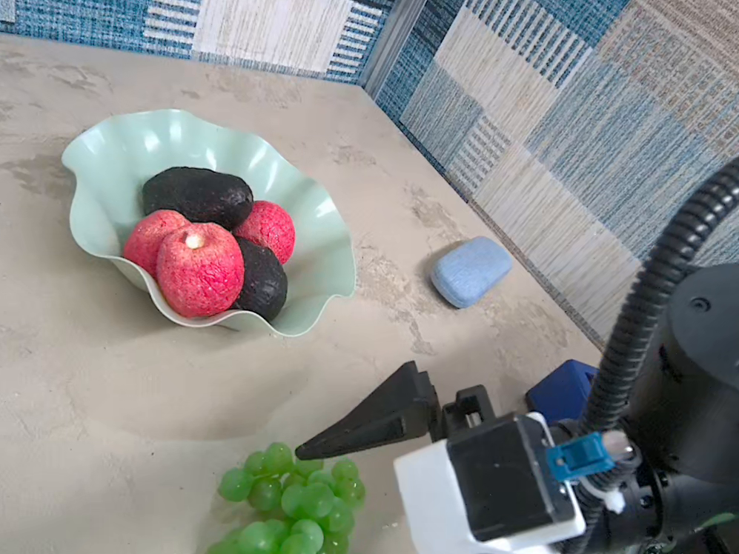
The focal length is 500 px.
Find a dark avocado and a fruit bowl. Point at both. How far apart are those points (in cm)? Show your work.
Dark avocado: pixel (204, 193), depth ≈ 38.6 cm
Fruit bowl: pixel (139, 144), depth ≈ 40.7 cm
Difference across the image ≈ 7.2 cm
Depth difference = 40.7 - 38.6 = 2.1 cm
Straight-line distance = √(difference across the image² + depth difference²) = √(7.2² + 2.1²) = 7.5 cm
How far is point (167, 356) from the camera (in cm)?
35.8
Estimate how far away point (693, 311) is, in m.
0.179
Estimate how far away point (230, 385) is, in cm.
36.8
